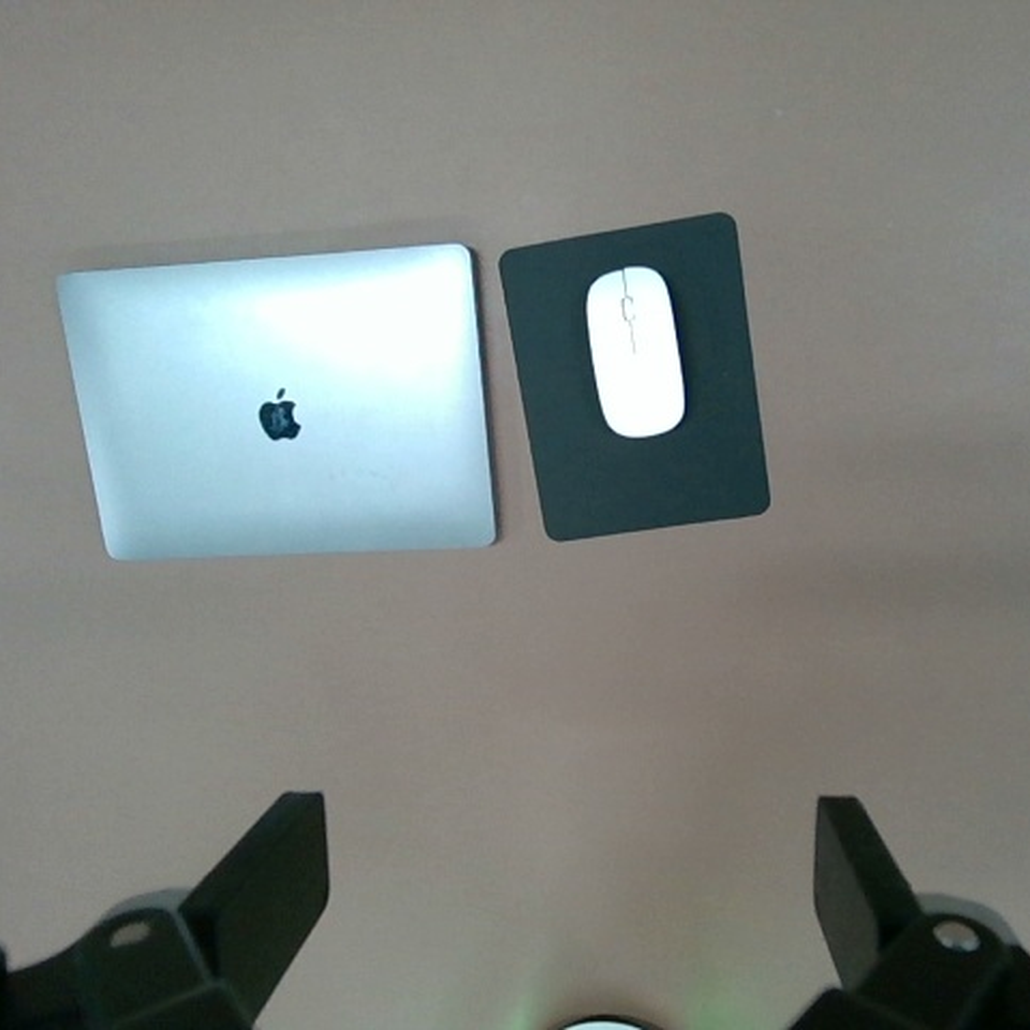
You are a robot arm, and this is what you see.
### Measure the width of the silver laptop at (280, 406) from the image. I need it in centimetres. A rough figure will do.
21cm.

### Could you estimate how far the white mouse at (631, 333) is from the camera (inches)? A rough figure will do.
22in.

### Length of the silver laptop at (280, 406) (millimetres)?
304mm.

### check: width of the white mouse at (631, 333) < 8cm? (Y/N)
Y.

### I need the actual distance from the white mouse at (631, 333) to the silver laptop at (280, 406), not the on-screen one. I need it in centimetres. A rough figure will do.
26cm.

